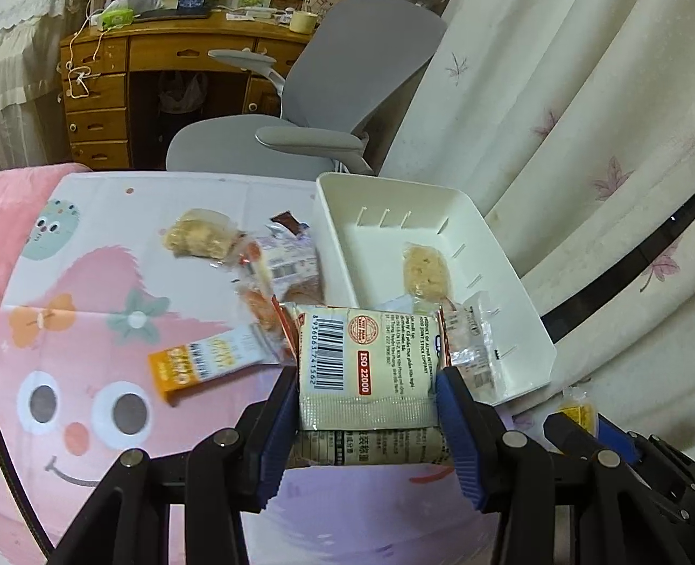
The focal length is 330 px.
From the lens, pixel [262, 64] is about 87 centimetres away.
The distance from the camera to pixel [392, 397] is 11 centimetres.
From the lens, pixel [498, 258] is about 43 centimetres away.
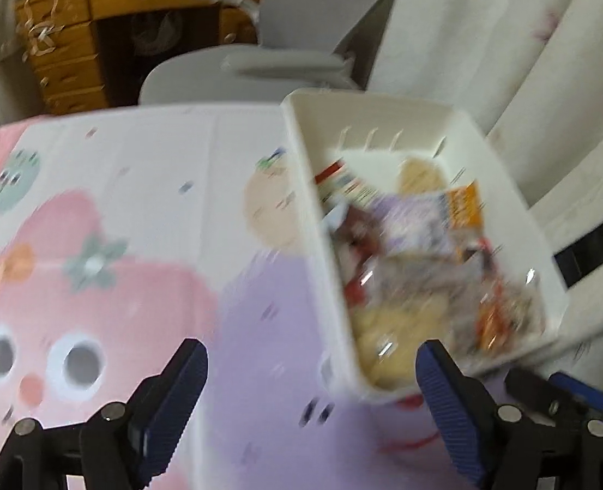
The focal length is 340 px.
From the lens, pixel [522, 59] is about 28 centimetres away.
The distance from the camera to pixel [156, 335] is 28 centimetres.
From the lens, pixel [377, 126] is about 41 centimetres away.
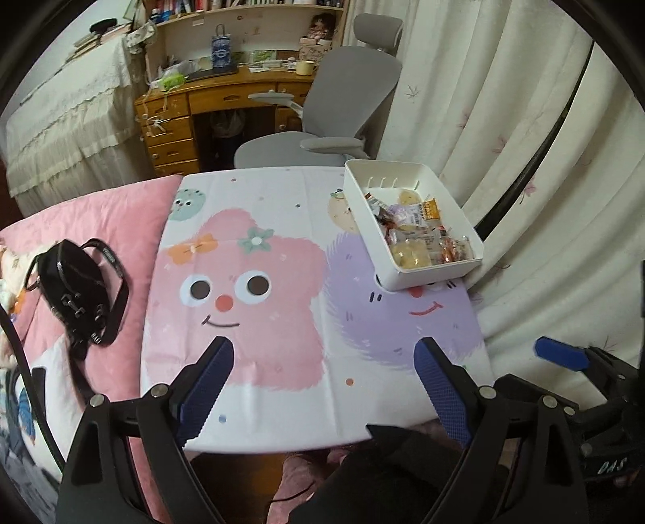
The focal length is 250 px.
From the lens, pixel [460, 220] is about 51 centimetres away.
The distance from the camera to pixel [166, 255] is 45 centimetres.
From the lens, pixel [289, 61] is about 116 centimetres away.
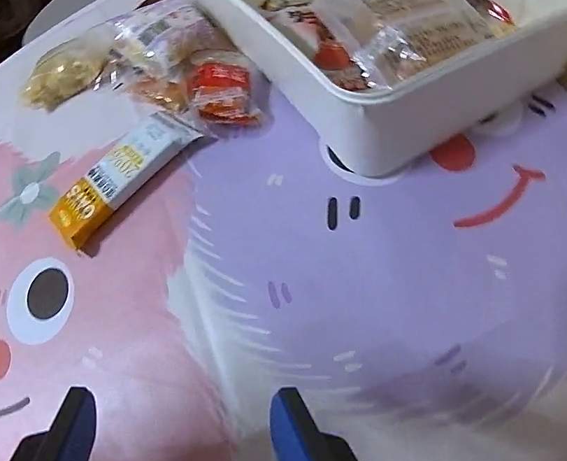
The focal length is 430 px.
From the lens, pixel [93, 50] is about 35 centimetres away.
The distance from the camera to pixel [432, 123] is 24 centimetres.
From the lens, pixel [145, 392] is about 24 centimetres away.
